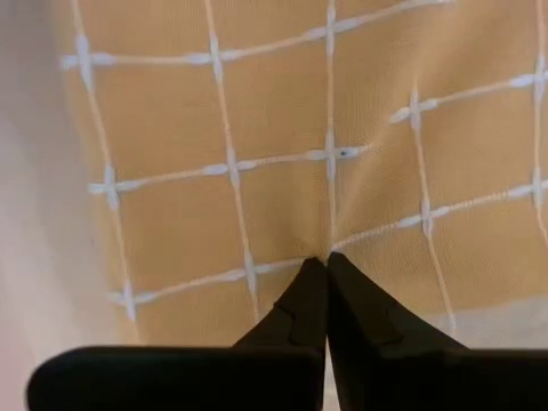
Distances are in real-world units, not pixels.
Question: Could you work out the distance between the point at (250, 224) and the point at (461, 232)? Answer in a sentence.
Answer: Going straight from the point at (250, 224) to the point at (461, 232) covers 65 mm.

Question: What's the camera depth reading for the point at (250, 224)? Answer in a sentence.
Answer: The camera is separated from the point at (250, 224) by 115 mm.

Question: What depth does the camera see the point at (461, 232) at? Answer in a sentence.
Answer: Looking through the camera, the point at (461, 232) is about 110 mm away.

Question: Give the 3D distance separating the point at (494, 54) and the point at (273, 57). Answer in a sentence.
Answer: The direct distance between the point at (494, 54) and the point at (273, 57) works out to 61 mm.

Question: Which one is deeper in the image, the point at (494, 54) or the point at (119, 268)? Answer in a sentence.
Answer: Of the point at (119, 268) and the point at (494, 54), the camera is farther from the point at (119, 268).

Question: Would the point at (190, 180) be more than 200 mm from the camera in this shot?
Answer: no

